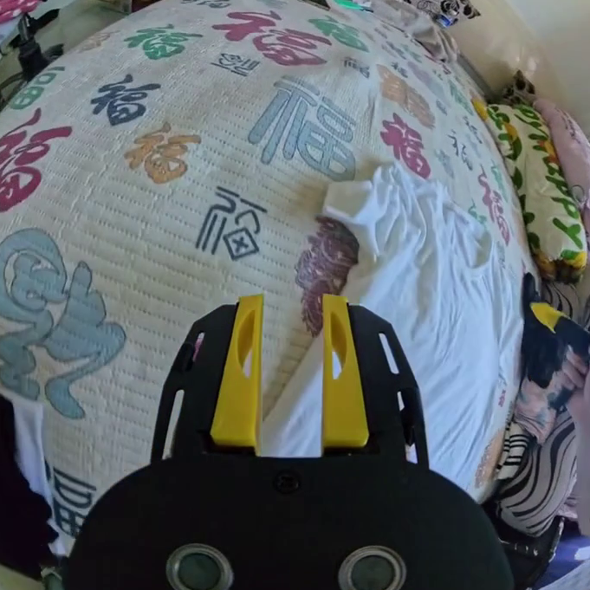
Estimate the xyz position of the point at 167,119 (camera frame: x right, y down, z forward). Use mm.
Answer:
(-133, -184, 193)

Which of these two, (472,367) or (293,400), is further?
(472,367)

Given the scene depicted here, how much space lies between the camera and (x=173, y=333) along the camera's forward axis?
0.619 ft

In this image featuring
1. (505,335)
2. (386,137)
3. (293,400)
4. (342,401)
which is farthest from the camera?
(505,335)

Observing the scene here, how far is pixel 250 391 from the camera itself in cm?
7.4

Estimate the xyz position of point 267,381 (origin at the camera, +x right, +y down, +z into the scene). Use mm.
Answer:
(-26, 81, 219)

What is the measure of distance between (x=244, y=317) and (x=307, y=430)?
18.4 centimetres

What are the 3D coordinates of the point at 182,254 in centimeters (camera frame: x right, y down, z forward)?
(-9.7, -3.5, 19.5)

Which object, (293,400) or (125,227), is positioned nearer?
(125,227)

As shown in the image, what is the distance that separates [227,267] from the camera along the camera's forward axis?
21.0 centimetres

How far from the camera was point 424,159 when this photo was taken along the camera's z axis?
37.3 centimetres

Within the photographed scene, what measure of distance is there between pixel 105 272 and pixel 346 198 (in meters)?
0.261

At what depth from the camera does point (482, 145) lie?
0.578 metres

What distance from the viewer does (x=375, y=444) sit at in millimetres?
59

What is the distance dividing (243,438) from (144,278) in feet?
0.567

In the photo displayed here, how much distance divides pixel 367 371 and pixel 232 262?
16.4 centimetres

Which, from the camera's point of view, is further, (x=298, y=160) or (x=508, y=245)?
(x=508, y=245)

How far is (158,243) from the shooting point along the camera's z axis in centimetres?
18.6

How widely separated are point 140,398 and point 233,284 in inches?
5.14

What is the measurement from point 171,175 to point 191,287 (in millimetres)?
107

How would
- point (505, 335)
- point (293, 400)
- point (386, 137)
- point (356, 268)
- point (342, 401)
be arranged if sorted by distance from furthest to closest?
point (505, 335) > point (386, 137) > point (356, 268) > point (293, 400) > point (342, 401)

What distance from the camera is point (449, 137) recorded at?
451mm

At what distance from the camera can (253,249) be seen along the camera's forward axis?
22.0 cm
